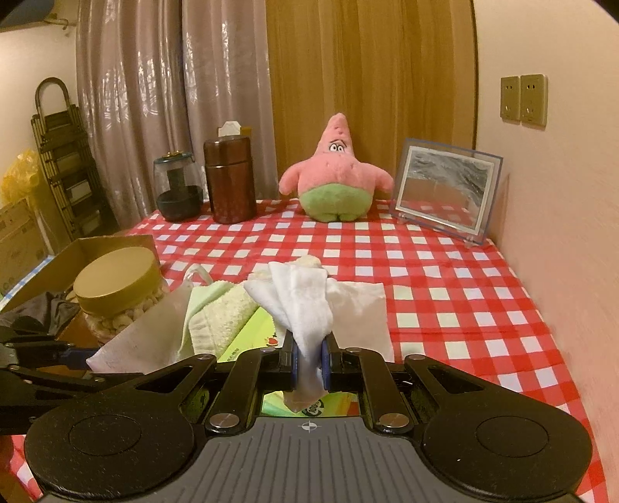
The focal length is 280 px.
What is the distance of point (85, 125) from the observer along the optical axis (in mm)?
1606

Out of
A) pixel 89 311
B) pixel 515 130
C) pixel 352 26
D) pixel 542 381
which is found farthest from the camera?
pixel 352 26

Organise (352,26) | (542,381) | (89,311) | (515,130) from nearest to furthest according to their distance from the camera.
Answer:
(89,311)
(542,381)
(515,130)
(352,26)

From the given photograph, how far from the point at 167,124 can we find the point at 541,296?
1.92m

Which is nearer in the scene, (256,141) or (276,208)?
(276,208)

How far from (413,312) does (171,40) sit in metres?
1.91

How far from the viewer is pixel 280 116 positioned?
2.123ft

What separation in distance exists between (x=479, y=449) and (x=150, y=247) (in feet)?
1.80

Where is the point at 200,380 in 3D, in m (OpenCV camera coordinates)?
(-0.029, 0.030, 0.071)

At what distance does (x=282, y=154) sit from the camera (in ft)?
2.30

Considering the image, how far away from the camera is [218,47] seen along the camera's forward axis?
1228mm

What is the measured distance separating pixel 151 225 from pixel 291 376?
71.8 centimetres

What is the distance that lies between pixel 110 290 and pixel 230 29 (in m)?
1.66

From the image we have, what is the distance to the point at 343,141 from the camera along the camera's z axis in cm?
60.4

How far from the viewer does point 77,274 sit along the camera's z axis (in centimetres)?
46.8

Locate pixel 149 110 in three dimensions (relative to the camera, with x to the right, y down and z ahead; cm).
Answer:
(-103.0, -102.3, 147.2)

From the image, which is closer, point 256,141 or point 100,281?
point 100,281

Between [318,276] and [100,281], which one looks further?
[100,281]

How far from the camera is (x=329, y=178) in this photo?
555 millimetres

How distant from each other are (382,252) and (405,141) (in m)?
0.26

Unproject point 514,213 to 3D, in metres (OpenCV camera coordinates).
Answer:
(0.375, -0.099, 0.423)

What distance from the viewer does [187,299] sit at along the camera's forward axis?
263 mm

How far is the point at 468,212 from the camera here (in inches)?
19.19
